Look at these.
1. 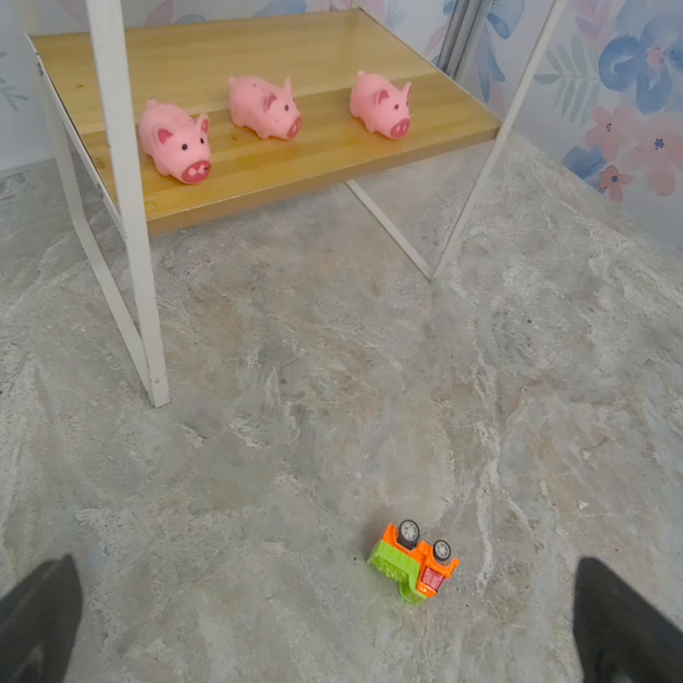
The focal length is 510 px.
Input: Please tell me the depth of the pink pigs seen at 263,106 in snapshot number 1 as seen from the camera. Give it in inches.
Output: 12.0 inches, roughly.
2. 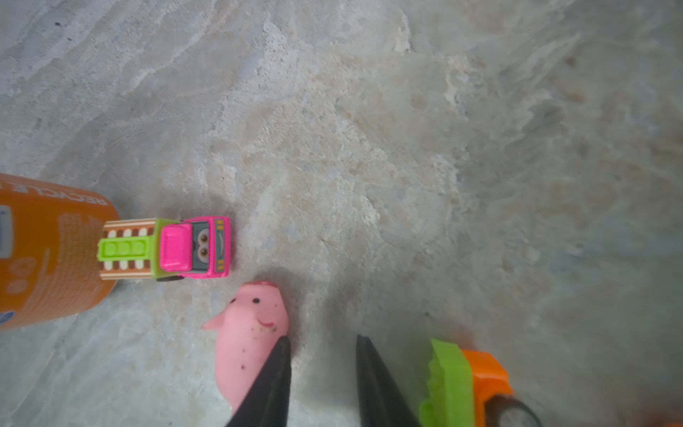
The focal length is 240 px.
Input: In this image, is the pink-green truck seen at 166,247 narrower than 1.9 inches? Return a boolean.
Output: true
